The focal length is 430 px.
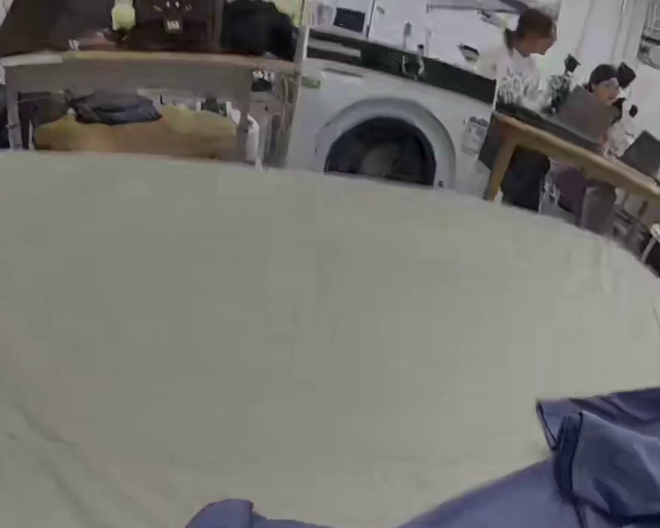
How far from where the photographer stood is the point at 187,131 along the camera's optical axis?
144.3cm

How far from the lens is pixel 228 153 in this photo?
1.332 meters

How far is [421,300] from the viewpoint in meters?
0.499

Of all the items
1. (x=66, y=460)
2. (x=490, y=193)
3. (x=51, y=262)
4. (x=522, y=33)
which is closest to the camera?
(x=66, y=460)

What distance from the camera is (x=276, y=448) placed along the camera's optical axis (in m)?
0.274

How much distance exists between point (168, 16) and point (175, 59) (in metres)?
0.116

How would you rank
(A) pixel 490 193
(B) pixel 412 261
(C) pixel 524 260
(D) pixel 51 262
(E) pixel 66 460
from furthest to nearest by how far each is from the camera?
(A) pixel 490 193 → (C) pixel 524 260 → (B) pixel 412 261 → (D) pixel 51 262 → (E) pixel 66 460

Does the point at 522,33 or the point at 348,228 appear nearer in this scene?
the point at 348,228

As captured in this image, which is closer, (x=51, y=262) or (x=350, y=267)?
(x=51, y=262)

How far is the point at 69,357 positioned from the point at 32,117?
138.5 centimetres

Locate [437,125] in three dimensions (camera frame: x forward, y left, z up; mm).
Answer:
(1244, -324, 406)

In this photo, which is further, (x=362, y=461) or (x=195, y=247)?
(x=195, y=247)

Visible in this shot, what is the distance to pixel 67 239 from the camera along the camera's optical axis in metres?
0.433

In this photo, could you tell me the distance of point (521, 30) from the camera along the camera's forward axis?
1993 mm

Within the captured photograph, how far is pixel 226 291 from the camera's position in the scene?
416 mm

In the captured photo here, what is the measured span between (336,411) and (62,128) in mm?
1514

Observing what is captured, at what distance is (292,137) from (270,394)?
0.984m

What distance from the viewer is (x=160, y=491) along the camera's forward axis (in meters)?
0.220

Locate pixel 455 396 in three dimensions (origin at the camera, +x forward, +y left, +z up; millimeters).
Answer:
(373, -116, -112)

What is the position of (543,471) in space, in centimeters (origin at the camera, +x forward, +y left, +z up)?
(29.5, -17.6, -14.9)

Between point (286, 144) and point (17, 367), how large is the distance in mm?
1048

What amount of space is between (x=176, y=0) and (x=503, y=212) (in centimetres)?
89.7

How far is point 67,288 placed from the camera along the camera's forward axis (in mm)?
357
